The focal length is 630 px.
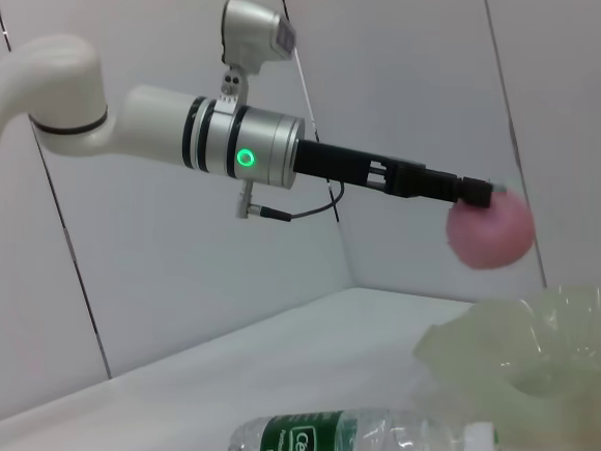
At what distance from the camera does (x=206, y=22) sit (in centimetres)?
94.5

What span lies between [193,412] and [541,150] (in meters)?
0.456

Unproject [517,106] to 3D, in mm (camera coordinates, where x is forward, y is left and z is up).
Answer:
(655, -227, 125)

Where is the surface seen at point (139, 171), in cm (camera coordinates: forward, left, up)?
(90.5, 23.0, 7.7)

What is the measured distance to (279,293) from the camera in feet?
3.292

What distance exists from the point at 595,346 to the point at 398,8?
18.01 inches

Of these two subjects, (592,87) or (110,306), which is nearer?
(592,87)

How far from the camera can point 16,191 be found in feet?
2.747

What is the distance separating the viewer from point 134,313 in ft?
2.972

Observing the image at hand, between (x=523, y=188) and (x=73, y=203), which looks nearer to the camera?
(x=523, y=188)

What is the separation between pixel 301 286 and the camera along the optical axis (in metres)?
1.020

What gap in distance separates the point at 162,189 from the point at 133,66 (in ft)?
0.578

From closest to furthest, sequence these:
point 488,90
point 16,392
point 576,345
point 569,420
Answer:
point 569,420, point 576,345, point 488,90, point 16,392

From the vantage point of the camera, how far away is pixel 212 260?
37.62 inches

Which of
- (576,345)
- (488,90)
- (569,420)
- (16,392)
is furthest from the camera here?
(16,392)

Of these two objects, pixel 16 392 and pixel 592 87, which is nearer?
pixel 592 87

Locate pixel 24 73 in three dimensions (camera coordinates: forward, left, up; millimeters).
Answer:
(486, 209, 116)

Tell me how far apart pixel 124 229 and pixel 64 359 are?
0.630ft

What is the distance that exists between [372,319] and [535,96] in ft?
1.174

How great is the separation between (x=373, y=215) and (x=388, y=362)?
1.053ft

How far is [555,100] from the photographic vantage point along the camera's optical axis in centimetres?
61.2

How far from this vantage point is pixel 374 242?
0.967m

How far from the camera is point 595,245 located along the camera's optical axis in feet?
2.032
